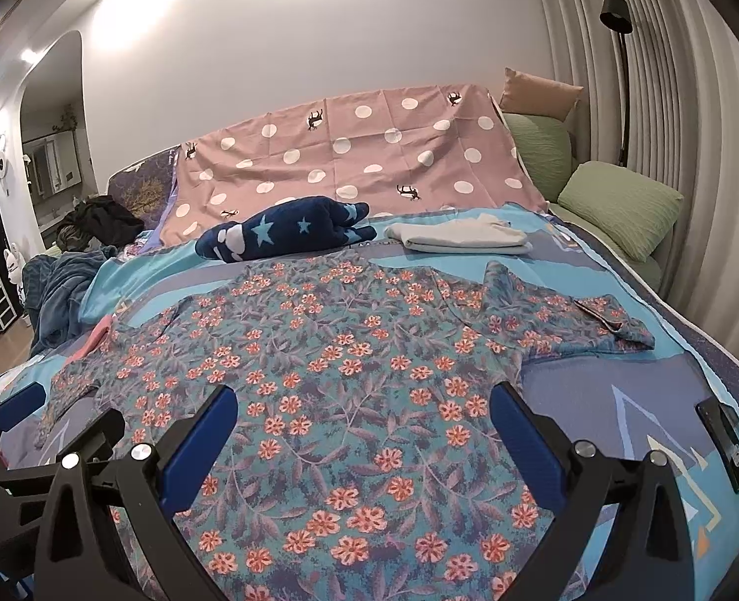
Which is farther out, the spot at (519, 104) or the spot at (219, 262)? Reply in plain English.
Of the spot at (519, 104) and the spot at (219, 262), the one with the larger depth is the spot at (519, 104).
The spot at (347, 256) is how far from the camera, in cm? Reply in plain English.
The depth of the spot at (347, 256) is 46.2 cm.
How far does the camera sit from the spot at (248, 144), in cm? Reply in plain English.
From the lens, the spot at (248, 144) is about 109.5 cm away.
How far are the spot at (480, 247) and the spot at (248, 144) from each other, in cm? Reply in plain English.
Going straight from the spot at (480, 247) to the spot at (248, 144) covers 109.6 cm.
Please report the distance between the lens and the spot at (480, 247). (Unit: cm) Reply in plain English.
Seen from the camera, the spot at (480, 247) lies at a depth of 46.2 cm.
Determine the distance from the spot at (219, 262) to the spot at (498, 471). (Unit: cm) Reply in plain English.
A string stretched from the spot at (219, 262) to the spot at (498, 471) would measure 64.7 cm.
Tell me if the spot at (610, 303) is beyond 80 cm from the camera. Return a boolean.
false
So how far away from us is the spot at (498, 471) in this picture, in cm? Reply in plain English.
The spot at (498, 471) has a depth from the camera of 16.6 cm.
